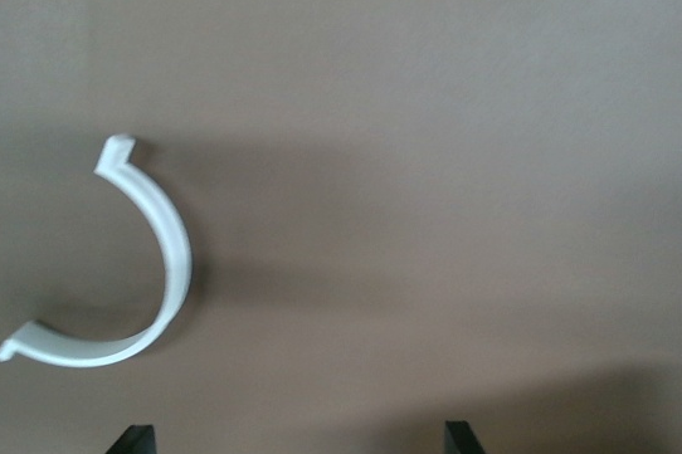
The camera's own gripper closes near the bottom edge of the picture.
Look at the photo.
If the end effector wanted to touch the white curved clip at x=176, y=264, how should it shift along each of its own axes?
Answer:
left: 10.0 centimetres, up: 3.6 centimetres, forward: 18.0 centimetres
